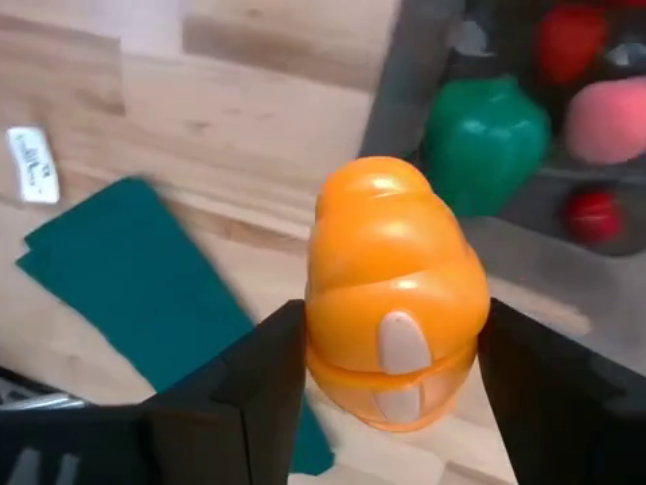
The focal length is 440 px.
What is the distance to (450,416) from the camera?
0.271 m

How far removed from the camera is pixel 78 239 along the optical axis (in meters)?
0.309

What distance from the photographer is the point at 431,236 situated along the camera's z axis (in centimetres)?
8.7

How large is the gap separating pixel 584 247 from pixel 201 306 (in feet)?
0.757

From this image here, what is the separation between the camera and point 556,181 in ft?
0.628

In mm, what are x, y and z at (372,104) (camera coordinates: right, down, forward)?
(24, -67, 211)

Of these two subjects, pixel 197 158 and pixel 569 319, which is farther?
pixel 197 158

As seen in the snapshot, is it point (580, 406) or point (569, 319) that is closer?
point (580, 406)

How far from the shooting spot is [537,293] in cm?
21.8

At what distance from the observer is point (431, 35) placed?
7.45 inches

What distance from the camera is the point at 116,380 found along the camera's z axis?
38.4cm

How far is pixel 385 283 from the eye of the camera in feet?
0.282

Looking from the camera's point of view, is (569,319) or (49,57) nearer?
(569,319)

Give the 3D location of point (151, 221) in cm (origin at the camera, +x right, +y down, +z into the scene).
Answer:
(-10.7, -1.3, 28.3)

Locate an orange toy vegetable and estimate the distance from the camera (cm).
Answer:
(395, 288), 8.5 cm

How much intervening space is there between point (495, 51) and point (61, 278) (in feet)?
1.034

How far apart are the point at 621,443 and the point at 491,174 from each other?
0.129 meters

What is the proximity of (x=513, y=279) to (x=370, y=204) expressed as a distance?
0.522 feet
